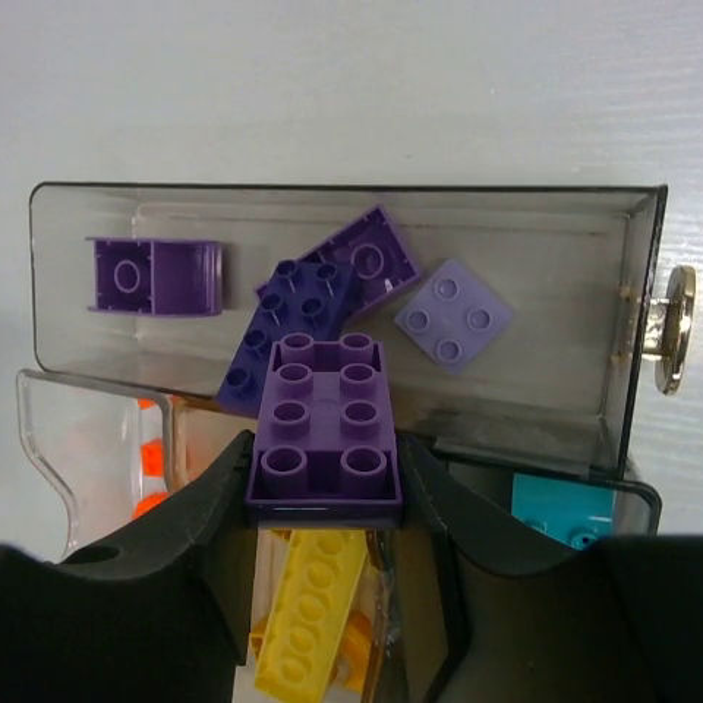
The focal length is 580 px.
Horizontal move in the image needed to bring the thin lilac plate at column 450, row 314 to the long bin at column 560, row 235: right.
direction to move the clasp at column 674, row 330 to reach the long bin at column 560, row 235, left or right: left
The photo shows the purple brick at column 325, row 418, relative to the thin lilac plate at column 450, row 314, on the left.
Carrying the thin lilac plate at column 450, row 314 to the stored purple bricks at column 157, row 274 means a horizontal move to the left in the frame.
the purple brick at column 325, row 418 is the destination; in depth from the camera, the long bin at column 560, row 235 goes closer
